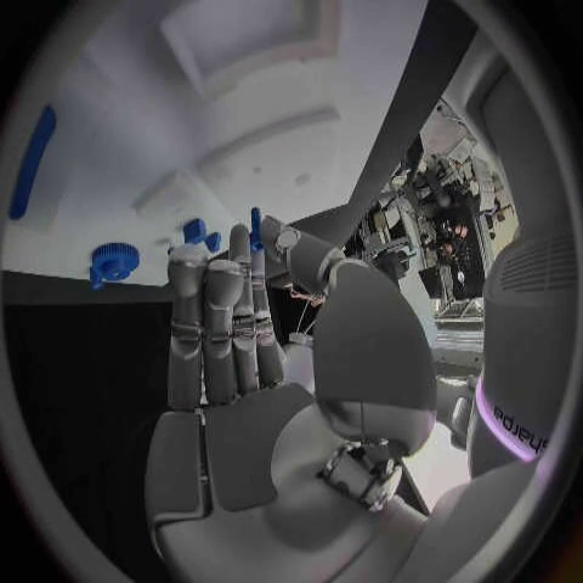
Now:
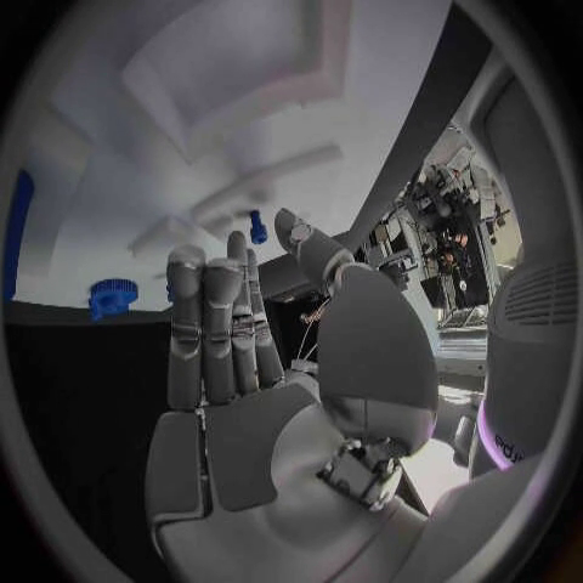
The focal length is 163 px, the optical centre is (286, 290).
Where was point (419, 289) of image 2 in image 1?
[418, 278]
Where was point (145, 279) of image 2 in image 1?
[147, 245]
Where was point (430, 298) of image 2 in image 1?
[428, 288]
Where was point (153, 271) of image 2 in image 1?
[155, 236]
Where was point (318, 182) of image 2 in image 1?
[319, 142]
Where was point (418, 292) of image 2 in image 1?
[416, 280]
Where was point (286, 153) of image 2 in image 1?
[289, 110]
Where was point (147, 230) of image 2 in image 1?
[153, 184]
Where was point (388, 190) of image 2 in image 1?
[385, 160]
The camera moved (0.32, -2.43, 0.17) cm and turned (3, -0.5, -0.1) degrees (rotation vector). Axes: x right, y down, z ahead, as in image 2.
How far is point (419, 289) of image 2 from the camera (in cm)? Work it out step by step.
Match in image 1: (418, 278)
Lens distortion: too large to triangulate
Estimated depth ~ 232.2 cm
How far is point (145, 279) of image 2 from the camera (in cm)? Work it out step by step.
Match in image 1: (147, 245)
Lens distortion: too large to triangulate
Estimated depth ~ 14.9 cm
